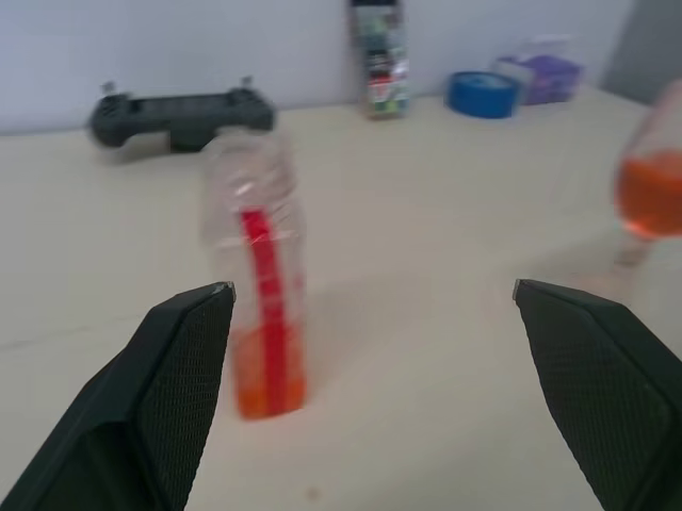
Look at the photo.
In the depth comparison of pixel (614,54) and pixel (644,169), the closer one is pixel (644,169).
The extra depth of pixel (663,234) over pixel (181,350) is 0.195 meters.
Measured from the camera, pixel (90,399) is 0.061 meters away.
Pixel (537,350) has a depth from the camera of 0.095 meters.
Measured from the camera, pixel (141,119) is 0.472 meters away.
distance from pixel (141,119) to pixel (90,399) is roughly 0.486 meters
